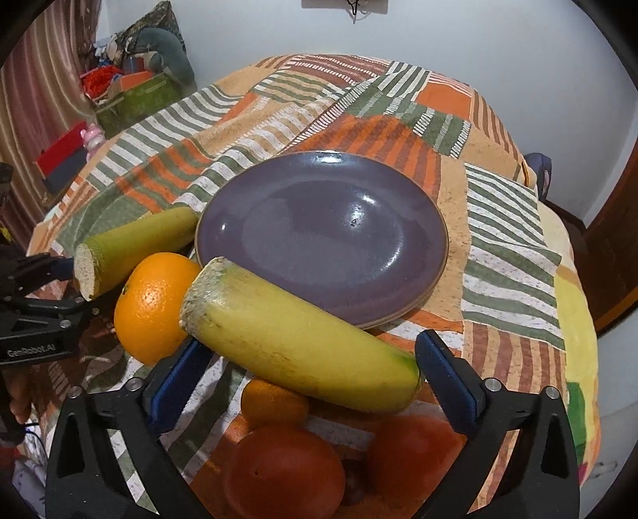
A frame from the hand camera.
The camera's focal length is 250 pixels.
**What's the distance from my viewpoint to the purple plate seen at x=319, y=232? Give it in centimetres.**
Approximately 18.9 centimeters

**Please compare point x=451, y=133 and point x=127, y=177 and say which is nearer to the camera.**
Point x=127, y=177

**how far is point x=436, y=404 from the purple plate seen at x=319, y=232 in real life
Give it in centimetres.**
Approximately 14.6 centimeters

**How far does point x=172, y=305 sit from point x=428, y=120? Give it in centimetres.**
Approximately 40.5 centimeters

**What distance separates point x=375, y=208 from the camera? Give it in centimetres.**
Approximately 19.9 centimeters

**How far off is point x=436, y=404 from whoever took this picture? Give it in centimetres.**
Approximately 11.2 centimeters

**How far does point x=172, y=305 lie from the point of view of this shot? Give it in centimetres.**
Approximately 10.1 centimeters

**Of the two, point x=428, y=120 and point x=462, y=377, which is closest to the camera?**
Point x=462, y=377

